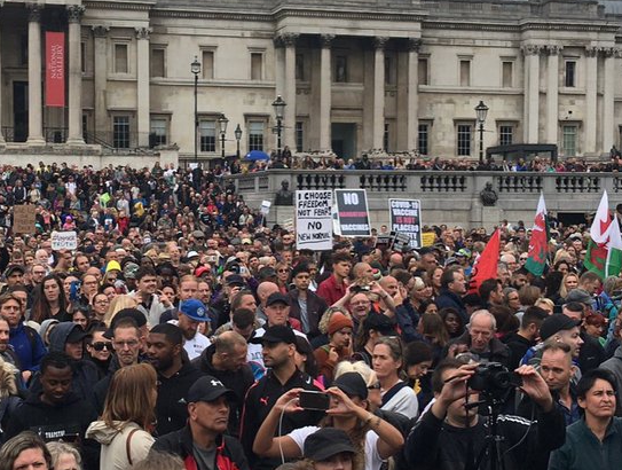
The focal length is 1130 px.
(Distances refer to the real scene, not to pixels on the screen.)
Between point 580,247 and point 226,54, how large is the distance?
49111 millimetres

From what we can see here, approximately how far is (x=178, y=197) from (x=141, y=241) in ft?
54.3

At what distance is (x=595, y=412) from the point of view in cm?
706

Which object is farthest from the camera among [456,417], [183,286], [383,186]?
[383,186]

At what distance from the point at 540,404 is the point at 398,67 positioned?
68.0 m

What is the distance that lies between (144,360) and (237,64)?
63168 mm

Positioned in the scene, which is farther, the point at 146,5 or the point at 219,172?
the point at 146,5

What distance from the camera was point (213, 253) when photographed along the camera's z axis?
22033 millimetres

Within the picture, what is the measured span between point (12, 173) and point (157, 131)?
78.0ft

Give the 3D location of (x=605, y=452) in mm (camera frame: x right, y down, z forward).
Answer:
(1834, 1357, 7171)

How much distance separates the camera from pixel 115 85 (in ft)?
225

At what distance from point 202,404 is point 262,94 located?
6630 centimetres

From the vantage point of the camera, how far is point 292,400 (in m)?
6.38

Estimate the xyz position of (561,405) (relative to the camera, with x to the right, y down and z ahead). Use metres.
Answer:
(1.91, 1.30, 8.76)

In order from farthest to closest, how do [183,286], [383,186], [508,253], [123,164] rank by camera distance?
[123,164] → [383,186] → [508,253] → [183,286]

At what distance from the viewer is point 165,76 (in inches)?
2766

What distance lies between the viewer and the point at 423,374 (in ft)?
31.7

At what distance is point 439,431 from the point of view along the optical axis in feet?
21.4

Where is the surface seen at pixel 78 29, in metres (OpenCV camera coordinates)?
(-13.50, -11.93, 65.47)

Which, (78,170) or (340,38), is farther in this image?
(340,38)

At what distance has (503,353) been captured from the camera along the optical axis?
937 cm

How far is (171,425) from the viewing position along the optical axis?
27.5 feet
